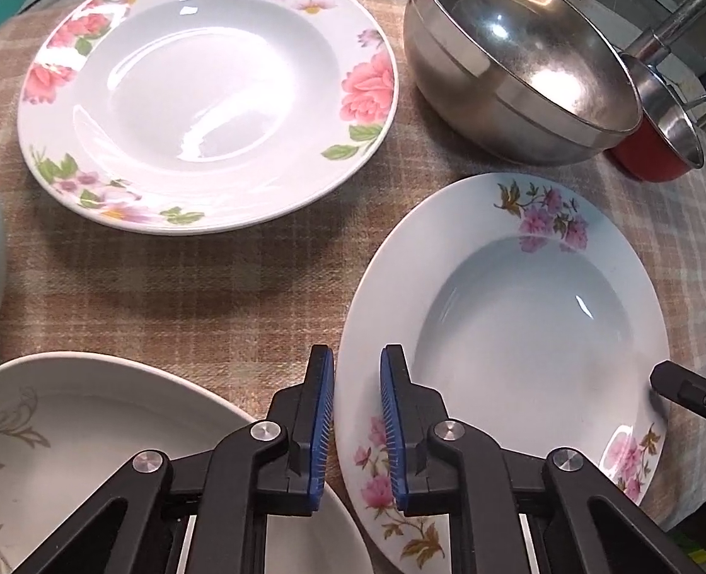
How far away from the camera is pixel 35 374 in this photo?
98mm

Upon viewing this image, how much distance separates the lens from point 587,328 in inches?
7.09

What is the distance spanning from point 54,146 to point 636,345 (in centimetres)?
30.2

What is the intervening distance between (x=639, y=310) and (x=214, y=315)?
223mm

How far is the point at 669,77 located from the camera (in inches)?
17.02

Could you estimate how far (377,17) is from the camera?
21.6cm

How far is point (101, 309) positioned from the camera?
0.133 metres

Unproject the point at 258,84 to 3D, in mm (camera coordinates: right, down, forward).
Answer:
(-48, -101, 172)

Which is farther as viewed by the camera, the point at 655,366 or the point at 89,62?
the point at 655,366

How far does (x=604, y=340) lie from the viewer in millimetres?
180

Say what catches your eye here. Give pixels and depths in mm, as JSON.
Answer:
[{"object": "purple-flowered plate", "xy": [510, 316], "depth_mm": 171}]

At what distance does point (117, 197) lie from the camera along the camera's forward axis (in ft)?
0.388

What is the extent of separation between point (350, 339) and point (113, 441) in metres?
0.100

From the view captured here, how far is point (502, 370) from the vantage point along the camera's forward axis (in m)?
0.165

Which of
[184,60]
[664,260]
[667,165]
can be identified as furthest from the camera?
[664,260]

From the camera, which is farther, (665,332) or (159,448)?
(665,332)

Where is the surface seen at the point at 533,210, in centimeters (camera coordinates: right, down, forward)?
(8.8, -3.6, 17.2)

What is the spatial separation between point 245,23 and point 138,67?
6.4 centimetres
